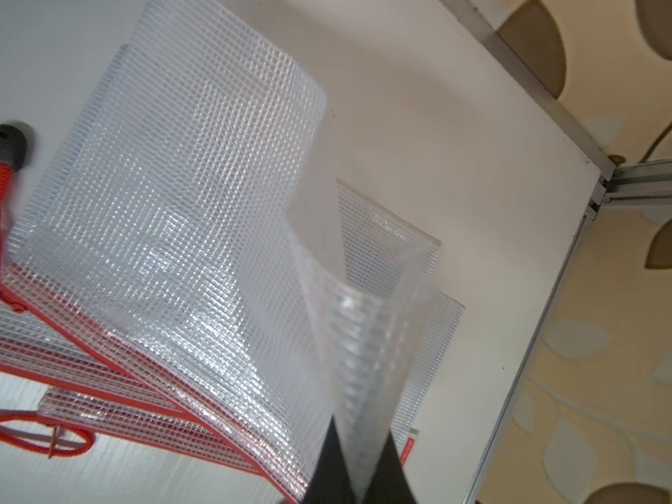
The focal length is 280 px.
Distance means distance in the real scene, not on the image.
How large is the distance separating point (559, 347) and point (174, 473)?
15.56 inches

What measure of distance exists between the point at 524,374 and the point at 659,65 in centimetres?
30.3

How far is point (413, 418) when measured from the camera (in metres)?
0.26

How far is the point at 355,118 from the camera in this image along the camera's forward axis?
21.2cm

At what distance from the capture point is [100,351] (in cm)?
17.1

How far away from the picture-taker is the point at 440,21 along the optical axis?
0.754 ft

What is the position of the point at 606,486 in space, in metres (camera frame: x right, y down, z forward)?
(0.248, 0.200, 0.245)

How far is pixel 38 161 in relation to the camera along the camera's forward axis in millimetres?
163

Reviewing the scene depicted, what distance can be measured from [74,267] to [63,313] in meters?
0.02

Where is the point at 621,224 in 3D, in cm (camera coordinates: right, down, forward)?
(34.7, -3.1, 32.1)

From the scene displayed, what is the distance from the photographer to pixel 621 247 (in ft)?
1.03

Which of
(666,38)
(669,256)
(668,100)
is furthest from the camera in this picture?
(669,256)

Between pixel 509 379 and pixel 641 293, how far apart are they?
0.17 metres

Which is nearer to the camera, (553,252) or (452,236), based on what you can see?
(452,236)

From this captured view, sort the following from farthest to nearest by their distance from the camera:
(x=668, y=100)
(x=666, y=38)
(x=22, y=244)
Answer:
(x=668, y=100)
(x=666, y=38)
(x=22, y=244)

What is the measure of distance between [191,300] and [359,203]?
0.13 meters

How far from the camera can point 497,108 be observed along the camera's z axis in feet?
0.84

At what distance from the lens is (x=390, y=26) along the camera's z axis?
0.22 metres

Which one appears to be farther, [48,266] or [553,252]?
[553,252]

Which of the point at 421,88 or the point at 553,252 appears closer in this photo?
the point at 421,88

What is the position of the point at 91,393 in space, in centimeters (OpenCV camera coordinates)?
(-14.5, 7.9, 17.8)

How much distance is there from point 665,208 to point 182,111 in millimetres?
477

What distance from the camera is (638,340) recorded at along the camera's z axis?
0.882 ft
